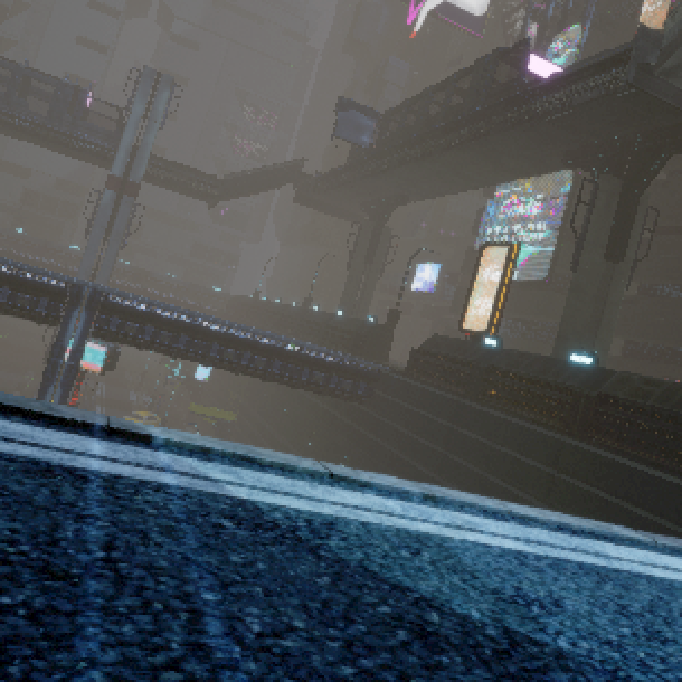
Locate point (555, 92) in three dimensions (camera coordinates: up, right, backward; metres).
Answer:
(9.37, 8.11, -25.72)

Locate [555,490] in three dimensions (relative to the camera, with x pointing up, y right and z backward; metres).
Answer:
(-3.92, 5.77, -19.01)

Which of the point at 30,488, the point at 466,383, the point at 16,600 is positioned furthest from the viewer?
the point at 466,383

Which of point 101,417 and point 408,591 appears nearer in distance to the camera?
point 408,591

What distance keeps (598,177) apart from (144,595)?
2779cm

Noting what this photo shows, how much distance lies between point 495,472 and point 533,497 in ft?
6.25

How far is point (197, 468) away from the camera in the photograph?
3.52m

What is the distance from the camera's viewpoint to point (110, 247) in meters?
50.4

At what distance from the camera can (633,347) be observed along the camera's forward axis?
3465 centimetres

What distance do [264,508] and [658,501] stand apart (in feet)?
48.6

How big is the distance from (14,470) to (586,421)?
18286 mm

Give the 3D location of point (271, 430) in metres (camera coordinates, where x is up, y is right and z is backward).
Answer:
(-5.50, -4.22, -46.50)

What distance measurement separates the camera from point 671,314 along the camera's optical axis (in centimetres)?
3096

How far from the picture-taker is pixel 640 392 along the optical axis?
1790cm

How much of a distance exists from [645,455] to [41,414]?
17.2 meters

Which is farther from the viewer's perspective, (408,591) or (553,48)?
(553,48)

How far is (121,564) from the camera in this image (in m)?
2.13

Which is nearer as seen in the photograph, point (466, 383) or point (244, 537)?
point (244, 537)

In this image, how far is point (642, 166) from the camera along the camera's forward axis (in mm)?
24392

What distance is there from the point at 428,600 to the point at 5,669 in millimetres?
1443

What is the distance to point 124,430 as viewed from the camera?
12.6ft

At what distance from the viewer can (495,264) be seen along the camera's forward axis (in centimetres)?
4626

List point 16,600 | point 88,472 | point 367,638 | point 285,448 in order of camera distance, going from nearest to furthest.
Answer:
1. point 16,600
2. point 367,638
3. point 88,472
4. point 285,448
